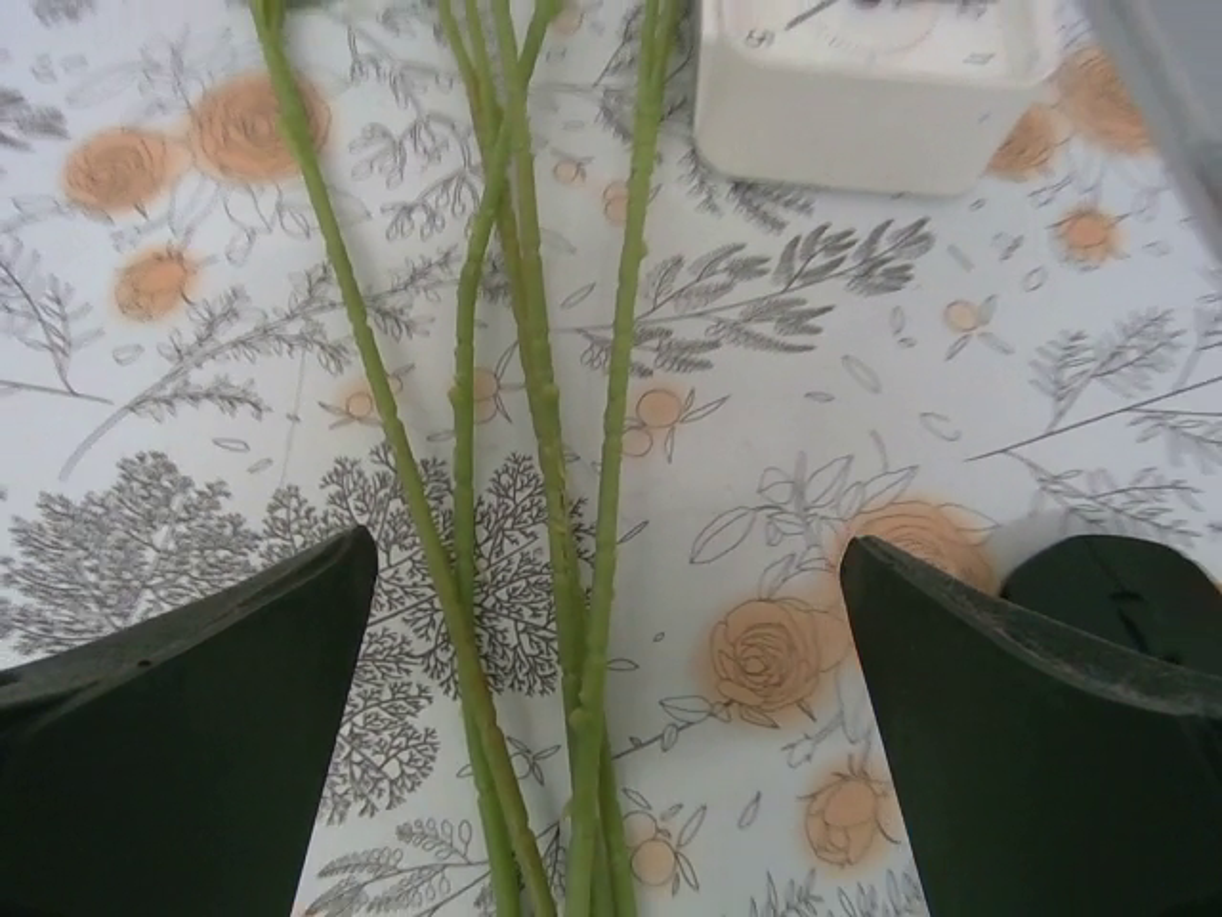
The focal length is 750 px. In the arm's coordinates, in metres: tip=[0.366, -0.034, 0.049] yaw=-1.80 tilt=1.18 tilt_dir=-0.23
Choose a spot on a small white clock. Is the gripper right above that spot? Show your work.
Small white clock: pixel (892, 96)
Spot straight below the gripper: (606, 574)
Error right in the picture ~ 0.070 m
Error up in the picture ~ 0.115 m
Picture right, in the arm's axes = (cos(yaw), sin(yaw)) = (cos(-1.80), sin(-1.80)) = (-0.227, -0.974)
Picture up, in the arm's axes = (-sin(yaw), cos(yaw)) = (0.974, -0.227)
Move = error right * picture right + error up * picture up = 0.070 * (-0.227, -0.974) + 0.115 * (0.974, -0.227) = (0.096, -0.094) m
Target = tip + move = (0.366, -0.034) + (0.096, -0.094) = (0.462, -0.128) m
Length of the move = sqrt(0.096**2 + (-0.094)**2) = 0.134 m
Lined up (within 0.02 m)? 0.134 >= 0.02, so no
